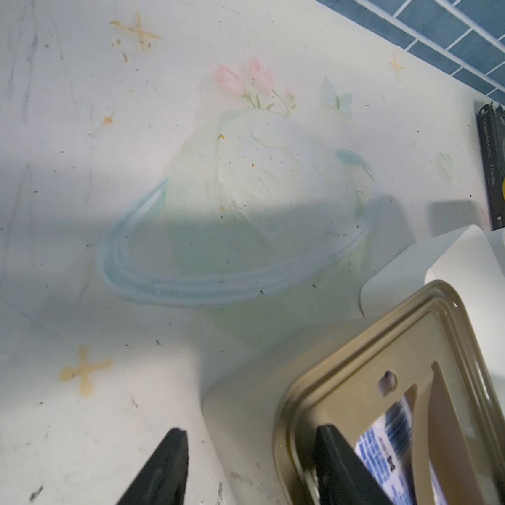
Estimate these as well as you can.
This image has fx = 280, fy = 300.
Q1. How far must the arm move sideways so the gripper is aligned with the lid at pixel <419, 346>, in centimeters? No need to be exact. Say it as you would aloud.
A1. seven centimetres right

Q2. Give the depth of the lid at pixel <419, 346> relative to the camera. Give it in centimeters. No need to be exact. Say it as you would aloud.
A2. thirteen centimetres

